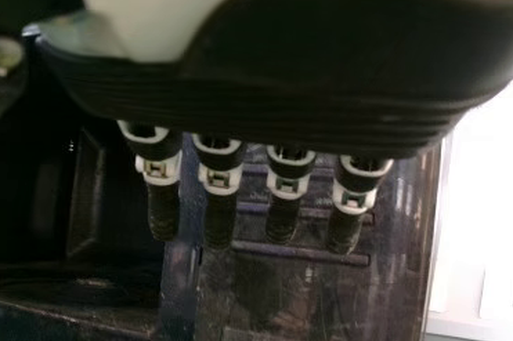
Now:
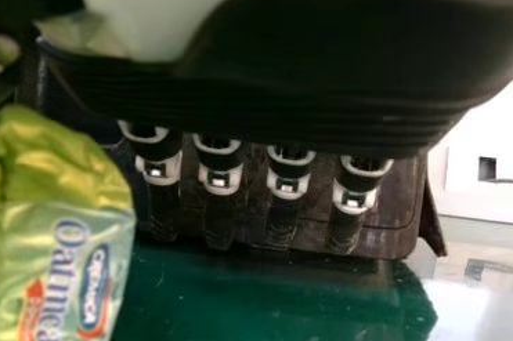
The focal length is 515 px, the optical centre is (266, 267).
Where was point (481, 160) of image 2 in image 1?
out of view
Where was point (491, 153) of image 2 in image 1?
out of view
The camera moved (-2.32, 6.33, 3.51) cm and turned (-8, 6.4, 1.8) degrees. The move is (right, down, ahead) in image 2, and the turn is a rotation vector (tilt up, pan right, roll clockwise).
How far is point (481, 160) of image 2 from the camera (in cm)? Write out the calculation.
In image 1: out of view, so can't triangulate
Estimated depth ≈ 61.8 cm
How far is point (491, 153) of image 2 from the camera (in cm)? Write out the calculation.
In image 1: out of view, so can't triangulate
Estimated depth ≈ 60.8 cm
